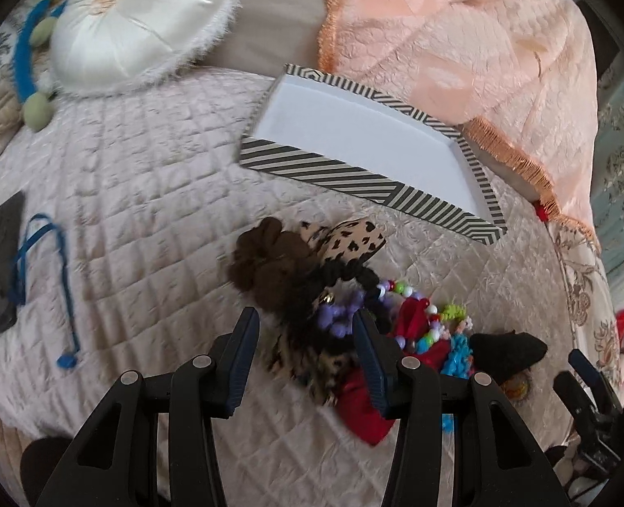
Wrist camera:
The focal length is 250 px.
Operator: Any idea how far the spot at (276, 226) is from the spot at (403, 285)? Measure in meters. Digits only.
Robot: 0.121
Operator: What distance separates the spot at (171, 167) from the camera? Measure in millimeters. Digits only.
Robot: 206
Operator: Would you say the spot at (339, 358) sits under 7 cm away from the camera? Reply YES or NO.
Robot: NO
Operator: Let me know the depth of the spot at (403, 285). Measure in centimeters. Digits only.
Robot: 20.4
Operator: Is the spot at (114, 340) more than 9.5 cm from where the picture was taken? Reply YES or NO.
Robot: YES
